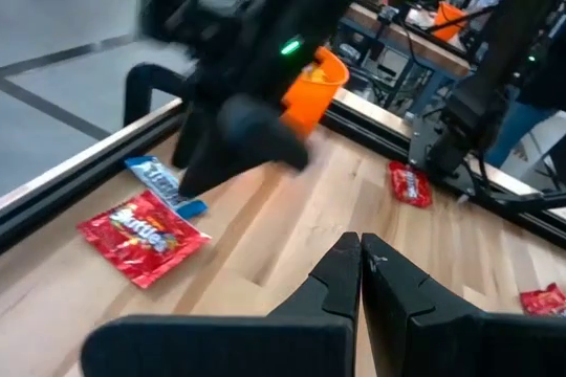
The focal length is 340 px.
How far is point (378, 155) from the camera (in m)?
0.578
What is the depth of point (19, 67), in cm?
163.9
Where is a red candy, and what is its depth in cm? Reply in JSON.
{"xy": [142, 236], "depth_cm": 29.4}
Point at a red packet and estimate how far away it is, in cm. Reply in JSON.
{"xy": [544, 303], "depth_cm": 44.8}
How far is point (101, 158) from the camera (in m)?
0.329
